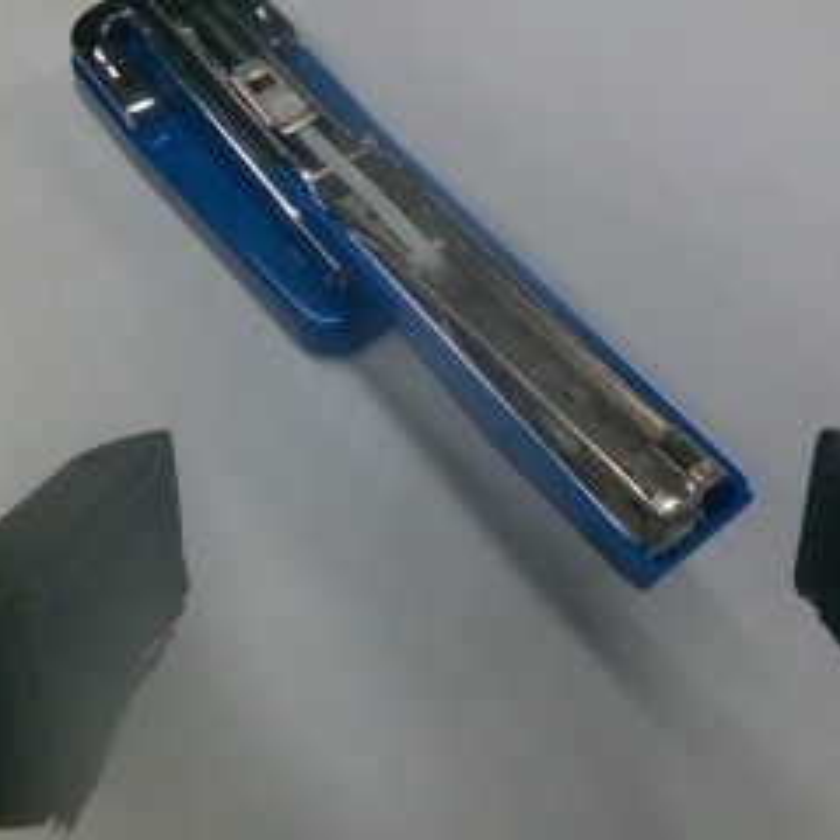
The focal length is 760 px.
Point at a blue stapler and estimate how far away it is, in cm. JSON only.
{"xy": [362, 253], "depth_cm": 15.1}
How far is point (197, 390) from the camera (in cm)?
17.3
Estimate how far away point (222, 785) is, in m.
0.14
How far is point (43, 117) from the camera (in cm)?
21.5
